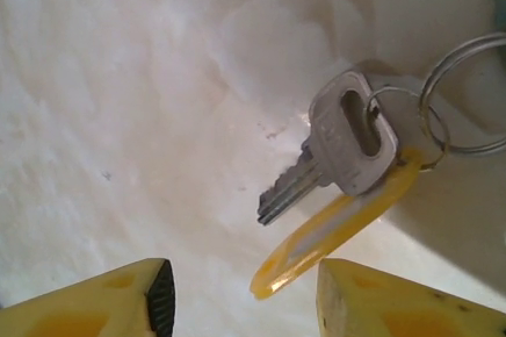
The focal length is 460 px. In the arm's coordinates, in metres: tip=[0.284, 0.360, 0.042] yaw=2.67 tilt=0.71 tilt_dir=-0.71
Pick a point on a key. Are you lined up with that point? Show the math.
Key: pixel (346, 144)
Where the gripper would land if it went straight down: (290, 244)
Offset right in the image ≈ 0.009 m
Offset up in the image ≈ 0.025 m
Image right, in the arm's axes = (cos(yaw), sin(yaw)) = (cos(2.67), sin(2.67)) = (-0.891, 0.454)
Image up, in the arm's axes = (-sin(yaw), cos(yaw)) = (-0.454, -0.891)
Move = offset right · image right + offset up · image up = 0.009 · (-0.891, 0.454) + 0.025 · (-0.454, -0.891) = (-0.019, -0.018) m
New position = tip + move = (0.284, 0.360) + (-0.019, -0.018) = (0.265, 0.342) m
Distance to move = √((-0.019)² + (-0.018)²) = 0.026 m
Lined up (within 0.02 m)? 0.026 ≥ 0.02, so no
